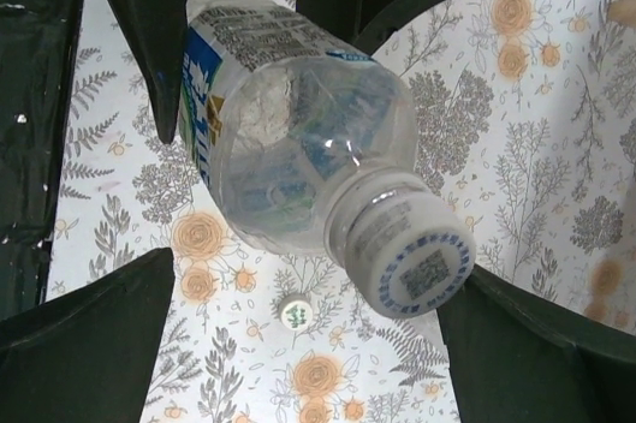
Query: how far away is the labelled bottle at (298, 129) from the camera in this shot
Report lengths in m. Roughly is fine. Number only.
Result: 0.13
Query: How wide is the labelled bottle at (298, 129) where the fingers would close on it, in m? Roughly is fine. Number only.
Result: 0.07
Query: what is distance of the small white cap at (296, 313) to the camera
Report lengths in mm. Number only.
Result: 405
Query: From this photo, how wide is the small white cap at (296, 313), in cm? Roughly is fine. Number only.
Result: 3
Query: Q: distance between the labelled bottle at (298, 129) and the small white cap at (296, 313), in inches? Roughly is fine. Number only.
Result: 12
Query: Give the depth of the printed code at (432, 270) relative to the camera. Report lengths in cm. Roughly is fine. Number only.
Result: 11
